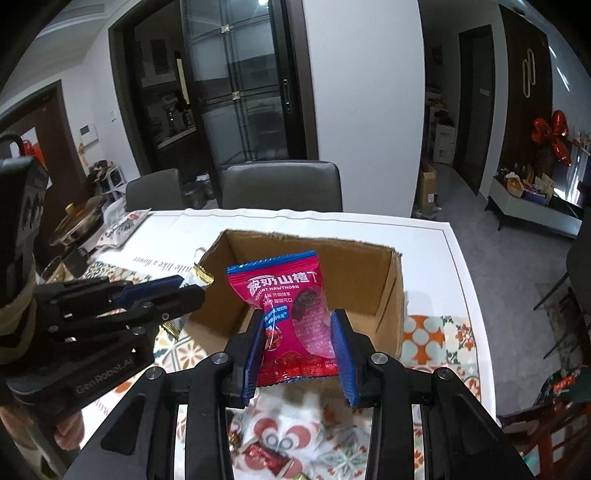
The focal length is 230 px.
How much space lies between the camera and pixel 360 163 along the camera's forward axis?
1.20 m

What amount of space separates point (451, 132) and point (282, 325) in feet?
11.57

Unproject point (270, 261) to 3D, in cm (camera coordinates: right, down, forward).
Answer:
(-1.7, 0.4, 13.5)

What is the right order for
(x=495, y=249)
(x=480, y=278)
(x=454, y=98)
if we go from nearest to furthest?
(x=480, y=278) < (x=495, y=249) < (x=454, y=98)

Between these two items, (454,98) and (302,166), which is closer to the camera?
(302,166)

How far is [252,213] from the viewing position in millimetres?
627

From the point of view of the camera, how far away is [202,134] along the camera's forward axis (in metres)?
1.36

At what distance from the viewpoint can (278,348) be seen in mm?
107

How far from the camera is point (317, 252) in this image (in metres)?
0.28

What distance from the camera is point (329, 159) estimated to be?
1233 millimetres

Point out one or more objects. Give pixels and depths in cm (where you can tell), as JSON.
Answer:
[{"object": "pink yogurt hawthorn packet", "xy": [290, 314], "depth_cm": 11.7}, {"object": "pot", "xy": [79, 222]}, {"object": "open cardboard box", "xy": [392, 295]}, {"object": "printed pouch", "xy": [124, 227], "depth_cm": 61.5}, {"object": "red wrapper", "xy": [266, 456]}]

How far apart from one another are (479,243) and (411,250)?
5.153 ft

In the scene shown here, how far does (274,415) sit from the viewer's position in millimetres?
251

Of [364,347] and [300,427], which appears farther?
[300,427]

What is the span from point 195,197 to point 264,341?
94.98 inches

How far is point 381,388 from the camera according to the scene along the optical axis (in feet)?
0.20

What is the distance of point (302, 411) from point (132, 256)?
63.1cm

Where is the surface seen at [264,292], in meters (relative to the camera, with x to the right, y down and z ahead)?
(-0.019, 0.021, 0.124)
